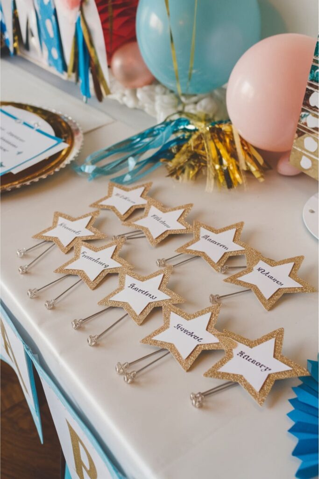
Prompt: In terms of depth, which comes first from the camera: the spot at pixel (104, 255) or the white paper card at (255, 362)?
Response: The white paper card at (255, 362), by the look of it.

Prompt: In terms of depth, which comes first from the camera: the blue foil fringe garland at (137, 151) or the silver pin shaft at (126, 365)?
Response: The silver pin shaft, by the look of it.

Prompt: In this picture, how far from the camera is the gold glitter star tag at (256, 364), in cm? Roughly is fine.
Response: 59 cm, roughly.

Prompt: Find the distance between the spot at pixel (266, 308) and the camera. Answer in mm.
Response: The spot at pixel (266, 308) sits about 648 mm away.

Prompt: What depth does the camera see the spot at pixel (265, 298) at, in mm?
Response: That's 654 mm.

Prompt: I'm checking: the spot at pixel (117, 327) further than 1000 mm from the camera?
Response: No.

